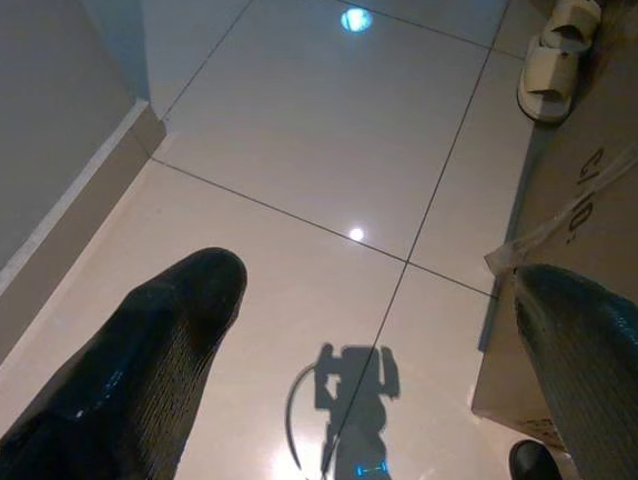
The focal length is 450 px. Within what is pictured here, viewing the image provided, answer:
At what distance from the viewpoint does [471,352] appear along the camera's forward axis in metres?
0.743

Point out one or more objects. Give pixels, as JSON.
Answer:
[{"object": "cardboard box", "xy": [598, 239]}]

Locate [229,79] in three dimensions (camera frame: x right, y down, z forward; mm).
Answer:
(-188, -335, 947)

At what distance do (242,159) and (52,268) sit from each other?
37.9cm

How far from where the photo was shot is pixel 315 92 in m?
0.932

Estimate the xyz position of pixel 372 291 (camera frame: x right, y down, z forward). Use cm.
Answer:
(9.3, 9.0, 78.6)

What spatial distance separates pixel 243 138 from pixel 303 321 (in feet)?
1.258

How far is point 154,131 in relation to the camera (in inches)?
34.30

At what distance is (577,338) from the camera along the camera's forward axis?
2.98 inches

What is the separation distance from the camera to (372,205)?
845 mm

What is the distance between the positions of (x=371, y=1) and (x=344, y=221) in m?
0.544

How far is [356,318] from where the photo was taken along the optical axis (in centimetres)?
77.0

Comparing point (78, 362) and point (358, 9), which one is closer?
point (78, 362)

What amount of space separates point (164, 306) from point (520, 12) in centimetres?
115.7

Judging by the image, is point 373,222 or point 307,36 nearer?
point 373,222

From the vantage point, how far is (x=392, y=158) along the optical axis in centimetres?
87.8

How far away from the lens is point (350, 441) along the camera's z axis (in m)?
0.698

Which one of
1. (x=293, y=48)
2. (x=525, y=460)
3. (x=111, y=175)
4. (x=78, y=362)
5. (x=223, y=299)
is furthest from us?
(x=293, y=48)
